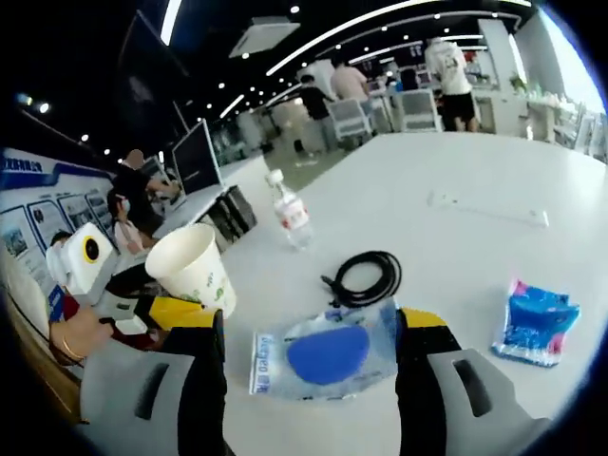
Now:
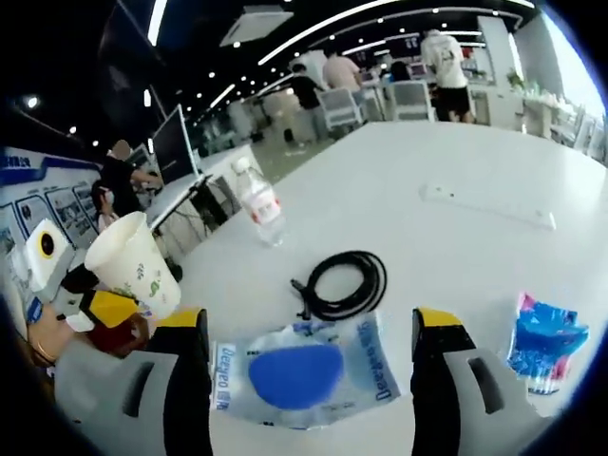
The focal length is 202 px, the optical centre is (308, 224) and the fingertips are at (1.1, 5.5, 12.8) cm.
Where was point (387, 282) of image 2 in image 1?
[402, 275]
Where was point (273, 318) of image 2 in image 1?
[303, 310]
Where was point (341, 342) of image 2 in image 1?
[367, 324]
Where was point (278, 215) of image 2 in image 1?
[306, 222]
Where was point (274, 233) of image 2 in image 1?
[302, 238]
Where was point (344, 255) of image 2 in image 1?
[365, 254]
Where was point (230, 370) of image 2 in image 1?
[269, 355]
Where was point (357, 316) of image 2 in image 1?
[379, 302]
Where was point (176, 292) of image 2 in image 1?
[233, 295]
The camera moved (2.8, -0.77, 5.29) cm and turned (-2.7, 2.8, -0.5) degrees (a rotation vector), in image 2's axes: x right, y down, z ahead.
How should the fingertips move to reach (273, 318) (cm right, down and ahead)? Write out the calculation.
Same point in image 1: (303, 310)
Lens distortion: too large to triangulate
Estimated depth: about 25.1 cm
Right of the camera: about -4.8 cm
Down from the camera: about 12.9 cm
From the fingertips = (right, down, depth) - fingertips = (-4.8, 12.9, 25.1) - (1.1, 5.5, 12.8) = (-5.9, 7.4, 12.3) cm
Would closing now pinch that exact spot? no
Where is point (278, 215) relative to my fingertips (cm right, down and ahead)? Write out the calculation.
Same point in image 1: (306, 222)
Lens distortion: small
Without the rotation = (306, 222) rotated by (2.7, -2.8, 0.5) degrees = (296, 212)
Shift in x = 296 - 278 = 18 px
Pixels from centre = 296 - 308 = -12 px
Depth = (focal length * move right - pixels from centre * move ahead) / shift = (202 * 2.8 - (-12) * 5.29) / 18 = (565.6 - (-63.48)) / 18 = 629.08 / 18 = 34.9 cm
Right of the camera = (x - centre x) * depth / focal length = (278 - 308) * 34.9 / 202 = -5.2 cm
Down from the camera = (y - centre y) * depth / focal length = (215 - 224) * 34.9 / 202 = -1.6 cm
From the fingertips = (right, down, depth) - fingertips = (-5.2, -1.6, 34.9) - (1.1, 5.5, 12.8) = (-6.3, -7.1, 22.1) cm
Would closing now pinch that exact spot? no
